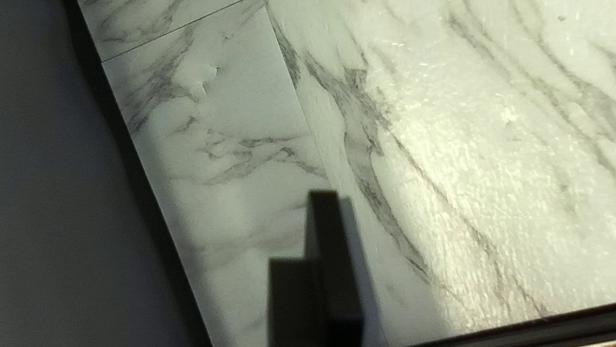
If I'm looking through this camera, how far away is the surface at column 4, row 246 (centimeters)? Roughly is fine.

Around 53 cm

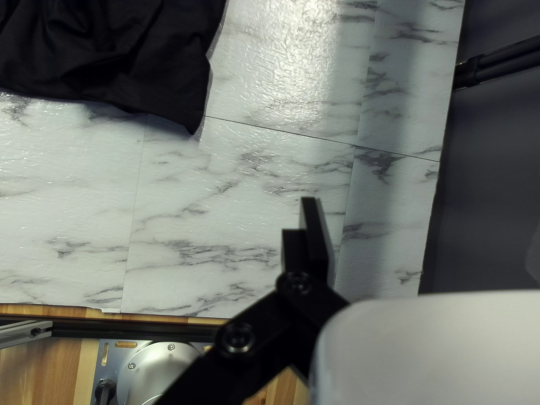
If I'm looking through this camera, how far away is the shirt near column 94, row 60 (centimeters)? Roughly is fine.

Around 46 cm

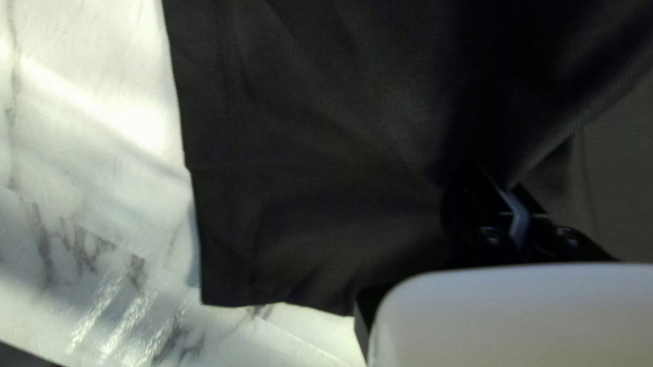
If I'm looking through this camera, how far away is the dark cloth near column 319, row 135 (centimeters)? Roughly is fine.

Around 16 cm

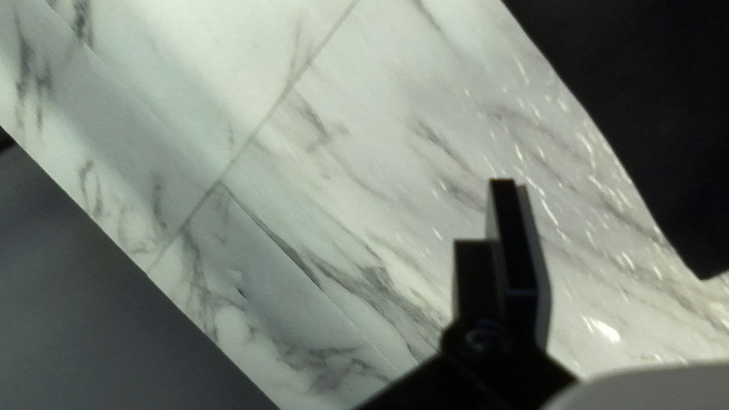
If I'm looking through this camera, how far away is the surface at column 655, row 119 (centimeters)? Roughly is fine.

Around 19 cm

